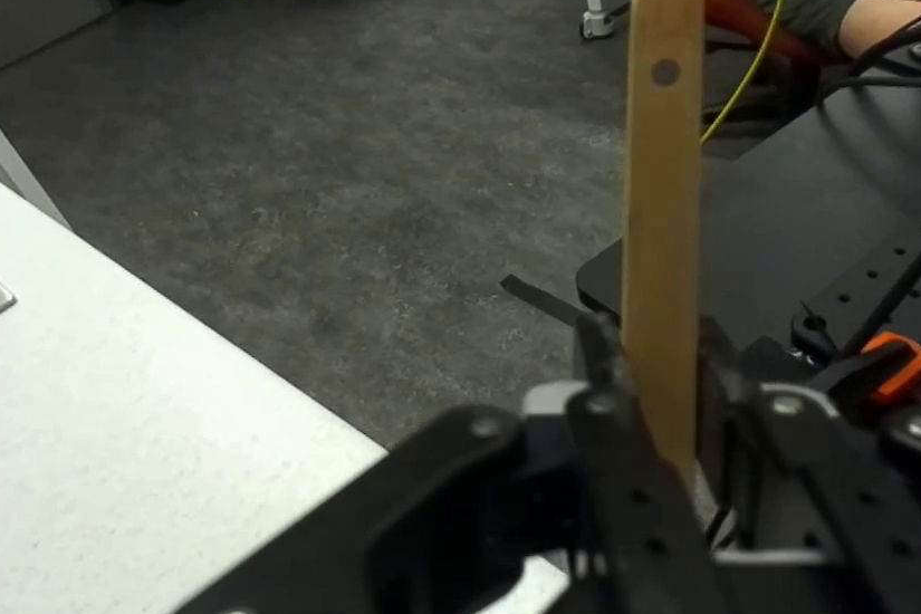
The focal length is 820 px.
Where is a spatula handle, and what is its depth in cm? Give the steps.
Location: (663, 197)
Edges: (623, 233), (699, 235)
Size in pixels = sqrt((699 - 623)**2 + (235 - 233)**2) = 76 px
Actual size ~ 1.3 cm
Distance = focal length * actual size / size in pixels = 820 * 1.3 / 76 = 14.0 cm
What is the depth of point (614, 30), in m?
2.851
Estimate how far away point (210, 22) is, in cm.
407.2
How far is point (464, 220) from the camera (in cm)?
219.8
